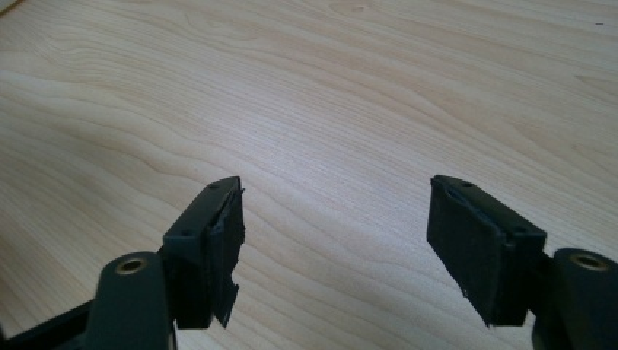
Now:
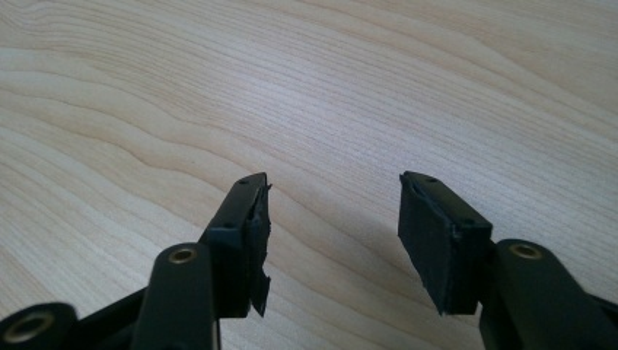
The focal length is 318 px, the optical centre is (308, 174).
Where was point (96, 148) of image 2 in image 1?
[116, 157]
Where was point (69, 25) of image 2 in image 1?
[101, 65]
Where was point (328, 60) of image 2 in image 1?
[306, 101]
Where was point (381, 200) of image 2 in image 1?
[340, 201]
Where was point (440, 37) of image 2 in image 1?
[389, 88]
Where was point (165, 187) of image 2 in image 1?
[171, 188]
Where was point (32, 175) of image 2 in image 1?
[59, 177]
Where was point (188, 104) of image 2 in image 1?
[195, 127]
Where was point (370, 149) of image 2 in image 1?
[334, 164]
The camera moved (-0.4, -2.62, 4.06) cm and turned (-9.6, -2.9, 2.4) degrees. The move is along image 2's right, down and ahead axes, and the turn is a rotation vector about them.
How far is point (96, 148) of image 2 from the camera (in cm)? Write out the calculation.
Match in image 1: (116, 157)
Lens distortion: small
Without the rotation = (116, 157) rotated by (9.6, 2.9, -2.4) degrees = (132, 112)
Shift in x = 132 − 96 = 36 px
Pixels from centre = 132 − 308 = -176 px
Depth = (focal length × move right − pixels from centre × move ahead) / shift = (318 × (-0.4) − (-176) × 4.06) / 36 = (-127.2 − (-714.56)) / 36 = 587.36 / 36 = 16.3 cm
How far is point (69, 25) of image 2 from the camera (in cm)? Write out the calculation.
Match in image 1: (101, 65)
Lens distortion: small
Without the rotation = (101, 65) rotated by (9.6, 2.9, -2.4) degrees = (104, 15)
Shift in x = 104 − 69 = 35 px
Pixels from centre = 104 − 308 = -204 px
Depth = (focal length × move right − pixels from centre × move ahead) / shift = (318 × (-0.4) − (-204) × 4.06) / 35 = (-127.2 − (-828.24)) / 35 = 701.04 / 35 = 20.0 cm
